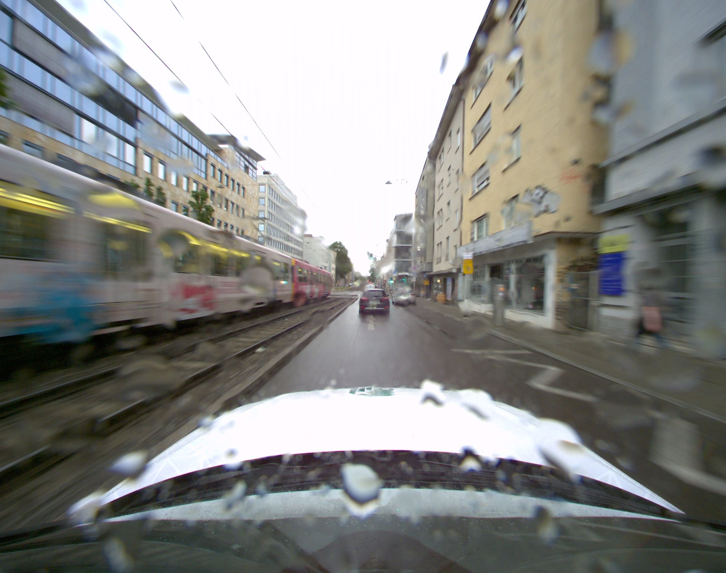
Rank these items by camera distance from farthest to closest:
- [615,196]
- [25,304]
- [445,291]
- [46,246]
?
1. [445,291]
2. [615,196]
3. [46,246]
4. [25,304]

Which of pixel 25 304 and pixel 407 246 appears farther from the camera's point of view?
pixel 407 246

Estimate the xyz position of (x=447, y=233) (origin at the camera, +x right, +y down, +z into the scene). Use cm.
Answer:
(682, -432, 2329)

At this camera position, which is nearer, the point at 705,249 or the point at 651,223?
the point at 705,249

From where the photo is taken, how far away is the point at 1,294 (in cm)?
387

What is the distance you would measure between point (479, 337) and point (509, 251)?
579cm

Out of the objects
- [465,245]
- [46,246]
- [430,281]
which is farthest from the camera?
[430,281]

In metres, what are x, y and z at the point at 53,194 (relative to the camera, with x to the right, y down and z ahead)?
(-5.17, -1.47, 4.47)

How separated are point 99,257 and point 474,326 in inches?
429

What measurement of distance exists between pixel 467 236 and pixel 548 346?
1225cm

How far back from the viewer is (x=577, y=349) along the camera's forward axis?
6.22 meters

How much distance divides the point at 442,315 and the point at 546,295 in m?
6.44

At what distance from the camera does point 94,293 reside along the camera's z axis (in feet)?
16.9

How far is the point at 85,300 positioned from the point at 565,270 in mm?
12643

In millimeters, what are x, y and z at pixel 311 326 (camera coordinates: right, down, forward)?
(-2130, 1537, 10141)

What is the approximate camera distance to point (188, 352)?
637cm

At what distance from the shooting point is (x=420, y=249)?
30.3 m

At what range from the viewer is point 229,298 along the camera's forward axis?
10194 mm

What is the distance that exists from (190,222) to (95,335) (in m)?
3.82

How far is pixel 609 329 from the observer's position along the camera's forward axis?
6970mm

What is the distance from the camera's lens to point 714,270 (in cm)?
508

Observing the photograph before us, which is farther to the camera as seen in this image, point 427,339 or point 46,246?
point 427,339

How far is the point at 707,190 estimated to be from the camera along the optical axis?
5100mm
